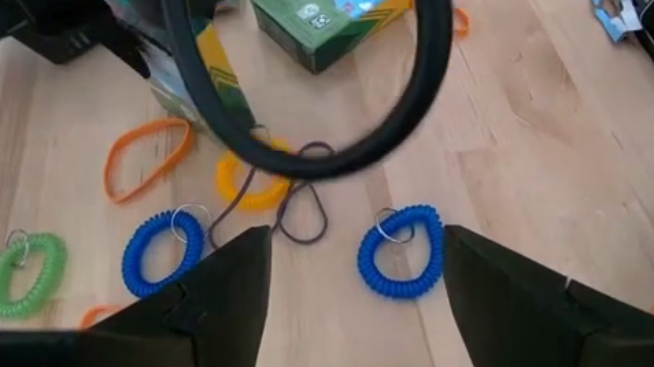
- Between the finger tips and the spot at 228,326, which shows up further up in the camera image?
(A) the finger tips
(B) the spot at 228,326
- (A) the finger tips
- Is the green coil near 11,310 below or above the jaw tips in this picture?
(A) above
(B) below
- (B) below
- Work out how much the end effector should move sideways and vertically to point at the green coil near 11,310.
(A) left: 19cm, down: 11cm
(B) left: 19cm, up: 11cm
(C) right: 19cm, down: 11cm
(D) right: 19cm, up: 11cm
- (A) left: 19cm, down: 11cm
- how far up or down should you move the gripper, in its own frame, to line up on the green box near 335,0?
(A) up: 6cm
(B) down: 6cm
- (A) up: 6cm
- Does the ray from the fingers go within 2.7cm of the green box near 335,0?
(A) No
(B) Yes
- (A) No
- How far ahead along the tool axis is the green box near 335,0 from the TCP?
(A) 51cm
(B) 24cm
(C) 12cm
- (B) 24cm
